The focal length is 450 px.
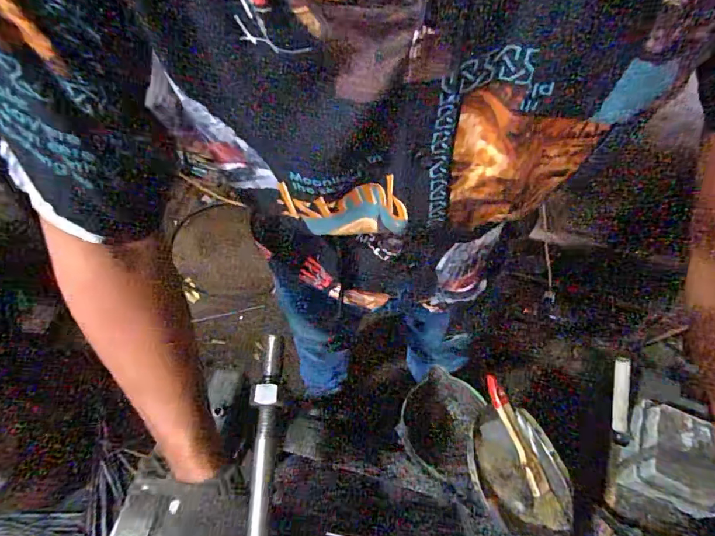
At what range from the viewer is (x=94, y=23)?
0.214m

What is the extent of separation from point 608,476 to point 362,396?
0.378 meters

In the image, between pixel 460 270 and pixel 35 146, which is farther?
pixel 460 270

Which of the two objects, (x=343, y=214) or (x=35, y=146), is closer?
(x=35, y=146)

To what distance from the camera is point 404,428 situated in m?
0.628

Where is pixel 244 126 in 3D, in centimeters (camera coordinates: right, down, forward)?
(-6.9, -8.7, 28.0)

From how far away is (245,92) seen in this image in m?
0.253

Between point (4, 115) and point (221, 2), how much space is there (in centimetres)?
14.4

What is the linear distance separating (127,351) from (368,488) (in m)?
0.388

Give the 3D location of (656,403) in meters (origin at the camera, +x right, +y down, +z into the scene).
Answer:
(0.445, 0.201, 0.667)

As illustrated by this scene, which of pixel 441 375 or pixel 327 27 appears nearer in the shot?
pixel 327 27

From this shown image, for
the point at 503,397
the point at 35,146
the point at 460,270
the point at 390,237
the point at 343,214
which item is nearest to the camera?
the point at 35,146

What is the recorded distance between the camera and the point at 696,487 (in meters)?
0.601

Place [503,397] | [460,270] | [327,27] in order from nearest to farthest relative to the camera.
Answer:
[327,27]
[460,270]
[503,397]

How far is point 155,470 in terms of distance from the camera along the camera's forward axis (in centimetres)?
52.8

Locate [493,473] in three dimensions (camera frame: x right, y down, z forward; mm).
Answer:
(168, 253, 555)

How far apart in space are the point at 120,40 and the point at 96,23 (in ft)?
0.040

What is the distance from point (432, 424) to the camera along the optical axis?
623 mm

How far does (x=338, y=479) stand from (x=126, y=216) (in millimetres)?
466

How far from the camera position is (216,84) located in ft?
0.822

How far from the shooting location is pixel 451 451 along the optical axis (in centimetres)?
60.4

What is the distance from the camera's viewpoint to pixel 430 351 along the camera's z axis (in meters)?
0.640

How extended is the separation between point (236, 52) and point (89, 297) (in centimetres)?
22.9
